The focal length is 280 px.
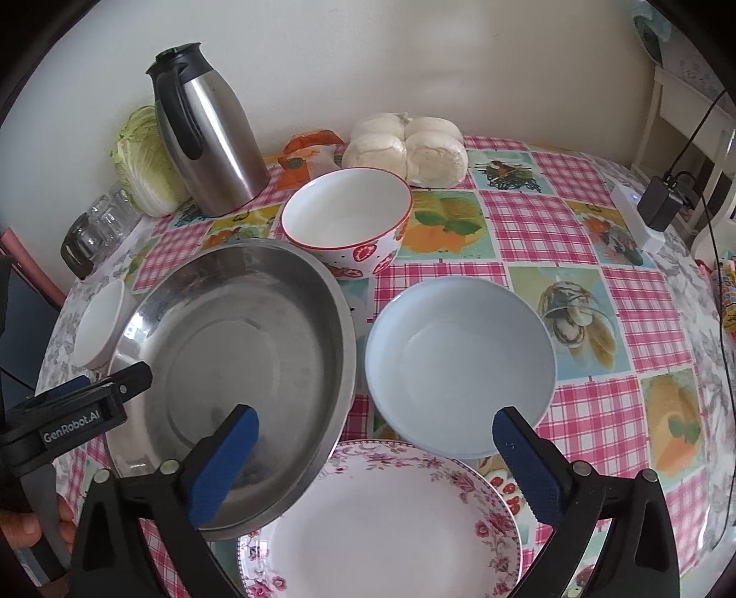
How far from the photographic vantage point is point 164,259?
1.059 feet

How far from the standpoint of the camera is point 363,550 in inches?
5.69

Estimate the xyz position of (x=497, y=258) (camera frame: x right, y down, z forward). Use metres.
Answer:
(0.121, -0.064, 0.251)

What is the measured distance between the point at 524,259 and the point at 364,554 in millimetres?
288

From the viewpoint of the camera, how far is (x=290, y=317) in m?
0.211

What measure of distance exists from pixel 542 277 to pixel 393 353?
6.79 inches

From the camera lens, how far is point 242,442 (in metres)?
0.088

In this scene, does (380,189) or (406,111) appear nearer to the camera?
(380,189)

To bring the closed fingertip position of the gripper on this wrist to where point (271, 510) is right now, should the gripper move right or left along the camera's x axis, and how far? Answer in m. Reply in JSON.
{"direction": "left", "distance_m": 0.054}

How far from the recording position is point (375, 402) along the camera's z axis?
147 mm

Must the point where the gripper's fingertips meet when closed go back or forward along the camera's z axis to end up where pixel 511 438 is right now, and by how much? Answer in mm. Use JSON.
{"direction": "back", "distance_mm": 44}

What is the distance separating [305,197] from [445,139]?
0.550ft

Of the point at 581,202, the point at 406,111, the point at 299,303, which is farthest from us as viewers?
the point at 406,111

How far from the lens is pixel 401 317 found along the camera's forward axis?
7.17 inches

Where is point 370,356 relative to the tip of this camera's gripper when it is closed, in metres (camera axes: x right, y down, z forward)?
(-0.003, -0.018, 0.032)

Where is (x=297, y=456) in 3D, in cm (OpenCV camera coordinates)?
(-4.6, 8.1, 15.6)

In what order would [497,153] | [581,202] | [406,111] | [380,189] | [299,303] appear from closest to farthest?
[299,303]
[380,189]
[581,202]
[497,153]
[406,111]

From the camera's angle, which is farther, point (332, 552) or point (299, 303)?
point (299, 303)

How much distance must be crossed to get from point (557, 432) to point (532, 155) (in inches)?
16.34

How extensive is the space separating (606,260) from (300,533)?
39.1cm

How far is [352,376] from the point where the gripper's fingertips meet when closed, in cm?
2.5

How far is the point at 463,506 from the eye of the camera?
14.8 cm

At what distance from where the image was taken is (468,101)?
0.360m

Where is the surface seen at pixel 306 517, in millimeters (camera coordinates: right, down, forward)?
(-46, 132, 157)

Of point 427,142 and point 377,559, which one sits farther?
point 427,142

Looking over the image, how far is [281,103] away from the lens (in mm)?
369

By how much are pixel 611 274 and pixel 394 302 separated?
0.838 ft
